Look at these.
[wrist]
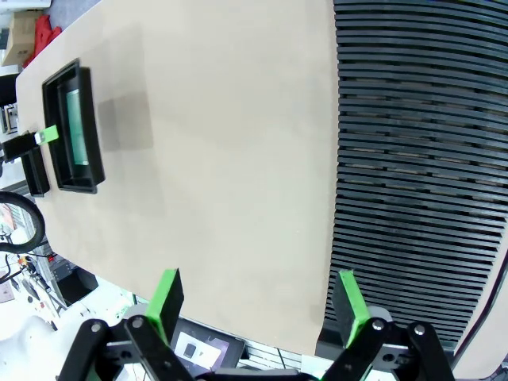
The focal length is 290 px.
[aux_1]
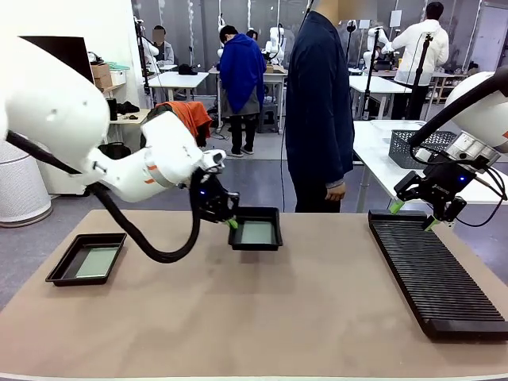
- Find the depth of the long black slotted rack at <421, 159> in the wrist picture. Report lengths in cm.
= 22
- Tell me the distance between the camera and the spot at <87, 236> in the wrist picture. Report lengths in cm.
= 61
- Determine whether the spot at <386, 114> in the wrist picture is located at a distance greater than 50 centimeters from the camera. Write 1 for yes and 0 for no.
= 0
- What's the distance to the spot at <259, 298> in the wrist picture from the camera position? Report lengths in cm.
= 40
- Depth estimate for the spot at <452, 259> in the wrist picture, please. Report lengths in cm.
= 23
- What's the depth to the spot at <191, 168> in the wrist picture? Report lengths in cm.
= 38
